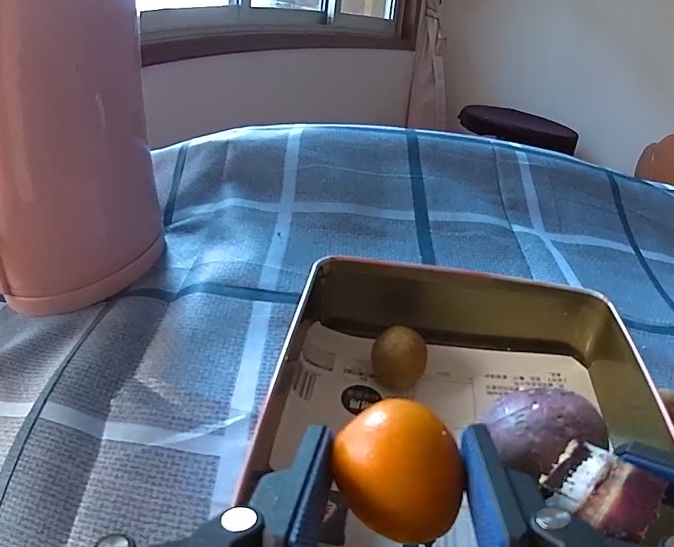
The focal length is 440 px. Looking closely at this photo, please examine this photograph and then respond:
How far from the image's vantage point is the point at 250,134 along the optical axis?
373mm

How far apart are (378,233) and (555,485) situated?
0.807 feet

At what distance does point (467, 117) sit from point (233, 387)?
80.31 inches

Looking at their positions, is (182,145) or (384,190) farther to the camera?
(182,145)

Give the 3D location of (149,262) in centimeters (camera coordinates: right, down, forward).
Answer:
(-13.1, -1.0, 28.3)

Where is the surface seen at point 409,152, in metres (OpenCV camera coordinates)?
(0.061, -0.107, 0.369)

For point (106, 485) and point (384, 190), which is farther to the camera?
point (384, 190)

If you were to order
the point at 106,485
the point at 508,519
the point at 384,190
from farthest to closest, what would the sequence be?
the point at 384,190 → the point at 106,485 → the point at 508,519

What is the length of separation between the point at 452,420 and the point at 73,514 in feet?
0.553

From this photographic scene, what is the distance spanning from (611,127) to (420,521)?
2579 mm

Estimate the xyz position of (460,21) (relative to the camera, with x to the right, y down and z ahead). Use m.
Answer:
(0.663, -1.515, 2.181)

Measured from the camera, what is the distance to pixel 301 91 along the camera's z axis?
60.51 inches

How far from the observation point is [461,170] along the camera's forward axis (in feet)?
1.194

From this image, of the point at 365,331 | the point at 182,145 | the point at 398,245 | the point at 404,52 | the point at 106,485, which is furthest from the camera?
the point at 404,52

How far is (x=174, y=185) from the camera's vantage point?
1.174ft

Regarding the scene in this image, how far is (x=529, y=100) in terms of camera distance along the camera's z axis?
2191 millimetres

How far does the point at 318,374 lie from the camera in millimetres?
198

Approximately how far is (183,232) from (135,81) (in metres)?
0.123

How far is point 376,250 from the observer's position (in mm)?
309

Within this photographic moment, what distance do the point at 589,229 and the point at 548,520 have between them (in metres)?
0.338

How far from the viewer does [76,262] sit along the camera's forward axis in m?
0.238

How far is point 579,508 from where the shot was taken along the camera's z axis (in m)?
0.081
